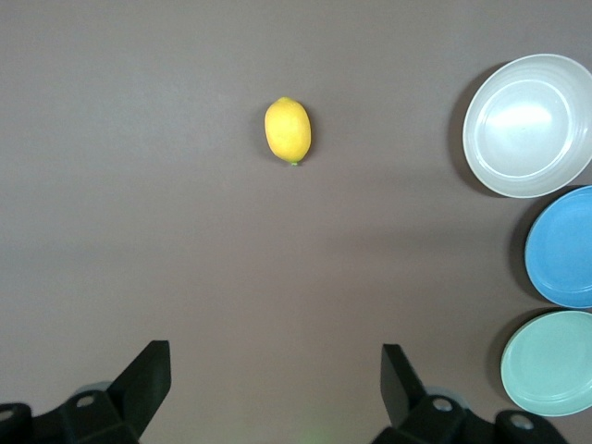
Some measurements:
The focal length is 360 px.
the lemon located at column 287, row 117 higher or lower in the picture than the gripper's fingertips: higher
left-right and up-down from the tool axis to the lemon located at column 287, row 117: left by 0.6 centimetres, up by 17.7 centimetres
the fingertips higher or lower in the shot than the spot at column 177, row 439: higher
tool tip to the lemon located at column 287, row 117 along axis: 32.6 centimetres
